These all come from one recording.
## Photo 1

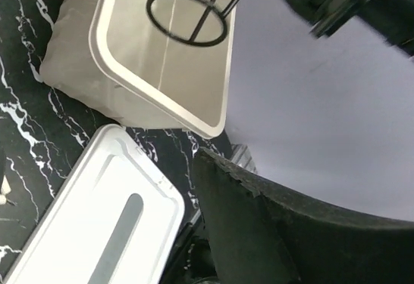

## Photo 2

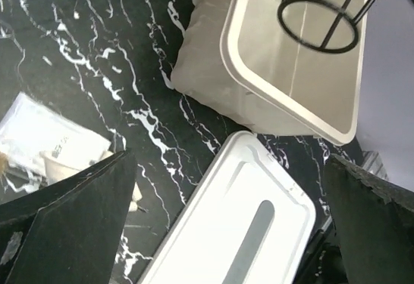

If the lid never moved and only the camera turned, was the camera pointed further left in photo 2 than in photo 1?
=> yes
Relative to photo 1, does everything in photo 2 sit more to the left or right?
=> right
